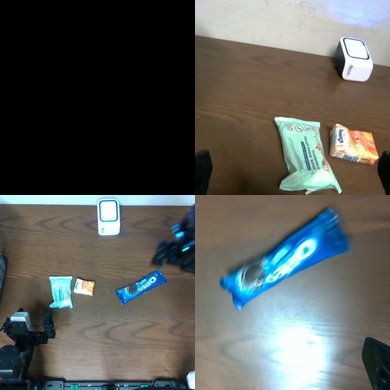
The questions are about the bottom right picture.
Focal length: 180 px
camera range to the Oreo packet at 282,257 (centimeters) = 26
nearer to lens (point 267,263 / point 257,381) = point 267,263
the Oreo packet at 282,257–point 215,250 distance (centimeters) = 13
